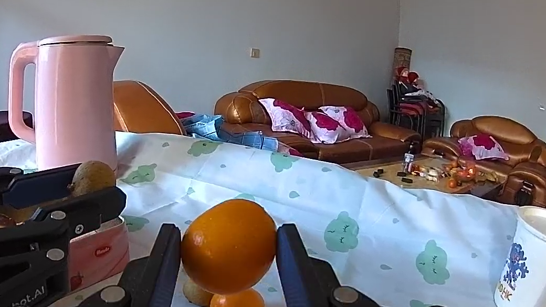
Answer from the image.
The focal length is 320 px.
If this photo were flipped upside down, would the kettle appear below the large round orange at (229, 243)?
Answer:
yes
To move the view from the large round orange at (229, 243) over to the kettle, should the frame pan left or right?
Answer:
left
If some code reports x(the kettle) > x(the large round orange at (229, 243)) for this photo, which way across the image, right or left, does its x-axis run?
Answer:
left
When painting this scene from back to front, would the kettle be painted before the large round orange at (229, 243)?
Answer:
yes
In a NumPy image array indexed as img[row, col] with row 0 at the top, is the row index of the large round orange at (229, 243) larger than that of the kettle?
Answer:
yes
